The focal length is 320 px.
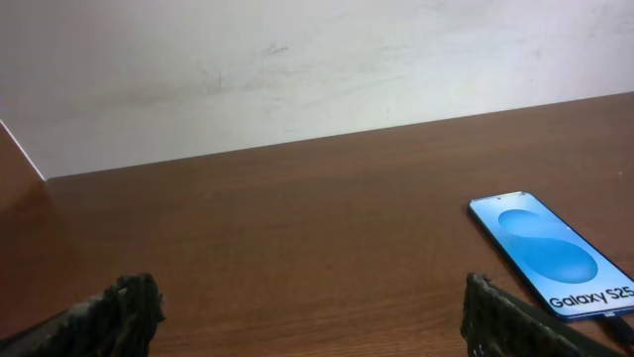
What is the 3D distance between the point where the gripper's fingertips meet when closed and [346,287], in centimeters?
22.6

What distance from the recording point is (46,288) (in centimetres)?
36.8

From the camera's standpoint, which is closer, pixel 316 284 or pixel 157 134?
pixel 316 284

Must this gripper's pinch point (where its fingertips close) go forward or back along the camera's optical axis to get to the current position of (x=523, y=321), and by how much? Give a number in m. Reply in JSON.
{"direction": "back", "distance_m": 0.024}

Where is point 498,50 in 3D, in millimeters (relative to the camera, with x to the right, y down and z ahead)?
(314, -224, 553)

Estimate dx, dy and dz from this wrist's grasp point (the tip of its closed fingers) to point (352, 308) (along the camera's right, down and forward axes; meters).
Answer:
(0.032, 0.081, 0.190)

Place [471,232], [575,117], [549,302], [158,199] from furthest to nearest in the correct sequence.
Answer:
[575,117] > [158,199] > [471,232] > [549,302]

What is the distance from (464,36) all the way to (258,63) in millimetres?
353

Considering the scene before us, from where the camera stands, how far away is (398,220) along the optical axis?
38.0 centimetres

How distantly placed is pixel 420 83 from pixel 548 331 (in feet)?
1.871

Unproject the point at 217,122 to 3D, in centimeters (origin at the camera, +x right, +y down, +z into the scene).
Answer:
(-18.8, -10.6, 60.2)

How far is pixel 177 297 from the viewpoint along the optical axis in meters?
0.327

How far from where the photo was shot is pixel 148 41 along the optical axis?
1.730 feet

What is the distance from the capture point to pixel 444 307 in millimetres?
273

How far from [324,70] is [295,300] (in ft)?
1.315

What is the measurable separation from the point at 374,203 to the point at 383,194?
0.023 m

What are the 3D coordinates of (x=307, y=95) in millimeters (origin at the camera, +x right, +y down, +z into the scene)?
(-18, -151, 583)

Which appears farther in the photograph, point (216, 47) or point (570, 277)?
point (216, 47)

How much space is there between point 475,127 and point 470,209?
25.5 cm

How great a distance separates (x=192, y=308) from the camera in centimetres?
31.1

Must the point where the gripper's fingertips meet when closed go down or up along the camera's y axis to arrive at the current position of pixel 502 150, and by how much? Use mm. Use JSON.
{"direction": "up", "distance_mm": 78}

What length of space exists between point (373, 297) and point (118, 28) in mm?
561

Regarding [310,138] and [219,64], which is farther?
[310,138]

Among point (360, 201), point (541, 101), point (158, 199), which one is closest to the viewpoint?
point (360, 201)

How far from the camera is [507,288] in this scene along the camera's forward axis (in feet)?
0.919

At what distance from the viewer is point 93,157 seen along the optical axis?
629mm

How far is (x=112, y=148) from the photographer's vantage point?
0.621m
